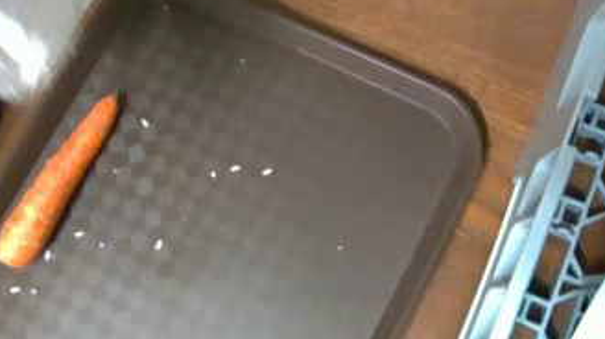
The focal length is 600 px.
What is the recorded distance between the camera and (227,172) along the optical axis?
0.424m

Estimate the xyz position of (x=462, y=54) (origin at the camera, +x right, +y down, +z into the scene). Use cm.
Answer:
(11.4, -8.2, 42.4)

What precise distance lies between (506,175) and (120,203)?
26.9 cm

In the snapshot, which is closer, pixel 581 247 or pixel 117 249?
pixel 581 247

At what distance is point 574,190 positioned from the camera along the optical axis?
15.06 inches

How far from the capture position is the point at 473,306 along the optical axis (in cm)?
37.9

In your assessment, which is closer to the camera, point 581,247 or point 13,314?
point 581,247

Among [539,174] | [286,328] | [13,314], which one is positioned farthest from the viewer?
[13,314]

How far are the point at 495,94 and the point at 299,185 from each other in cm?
15.0

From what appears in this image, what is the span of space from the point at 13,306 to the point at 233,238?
0.161 metres

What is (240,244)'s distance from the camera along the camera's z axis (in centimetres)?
41.1

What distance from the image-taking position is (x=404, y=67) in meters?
0.427

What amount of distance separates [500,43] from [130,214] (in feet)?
0.950

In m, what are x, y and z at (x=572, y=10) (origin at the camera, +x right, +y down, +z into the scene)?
(0.194, -0.114, 0.420)

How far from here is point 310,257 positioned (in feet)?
1.323

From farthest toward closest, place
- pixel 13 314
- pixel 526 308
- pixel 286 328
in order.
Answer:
pixel 13 314, pixel 286 328, pixel 526 308

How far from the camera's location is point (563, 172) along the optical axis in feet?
0.981

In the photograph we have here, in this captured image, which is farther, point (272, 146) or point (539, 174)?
point (272, 146)

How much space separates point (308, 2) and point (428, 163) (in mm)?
151

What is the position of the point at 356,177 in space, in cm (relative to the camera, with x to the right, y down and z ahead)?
(3.8, 0.6, 41.1)

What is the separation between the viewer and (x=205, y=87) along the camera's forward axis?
0.440 meters

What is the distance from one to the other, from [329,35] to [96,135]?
180mm

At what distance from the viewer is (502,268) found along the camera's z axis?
33.0cm
